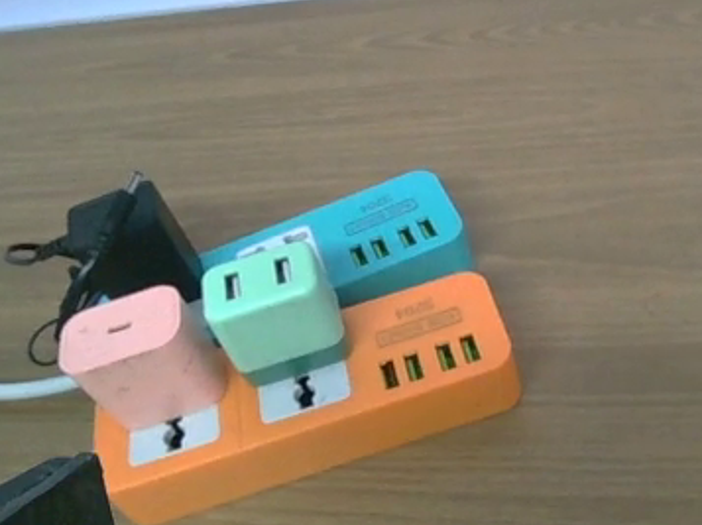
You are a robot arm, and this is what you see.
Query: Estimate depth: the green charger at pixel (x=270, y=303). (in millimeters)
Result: Depth: 256 mm.
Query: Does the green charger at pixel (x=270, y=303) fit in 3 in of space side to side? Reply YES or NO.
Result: YES
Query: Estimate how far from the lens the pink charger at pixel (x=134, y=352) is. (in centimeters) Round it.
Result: Approximately 25 cm.
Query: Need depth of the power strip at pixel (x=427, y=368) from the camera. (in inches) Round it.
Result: Roughly 11 in from the viewpoint.
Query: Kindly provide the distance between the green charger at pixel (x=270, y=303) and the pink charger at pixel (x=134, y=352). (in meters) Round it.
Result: It's about 0.05 m.
